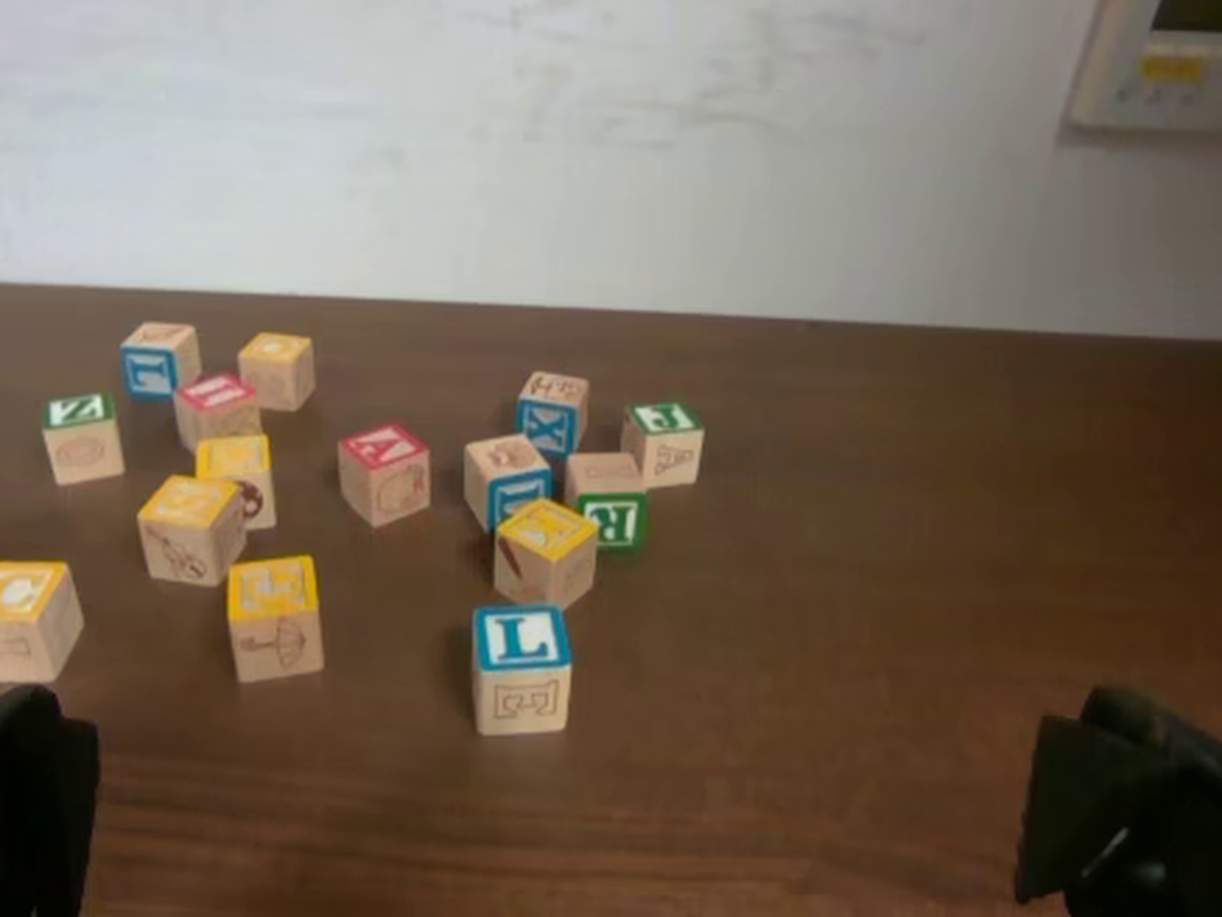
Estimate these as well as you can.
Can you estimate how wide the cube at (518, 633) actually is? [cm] 3.2 cm.
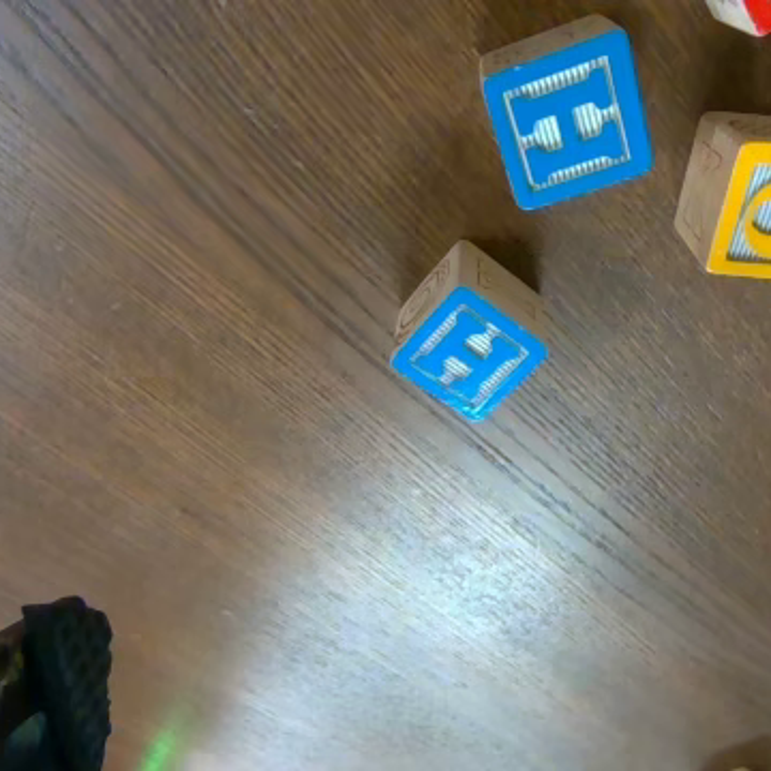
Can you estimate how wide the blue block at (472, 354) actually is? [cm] 2.9 cm.
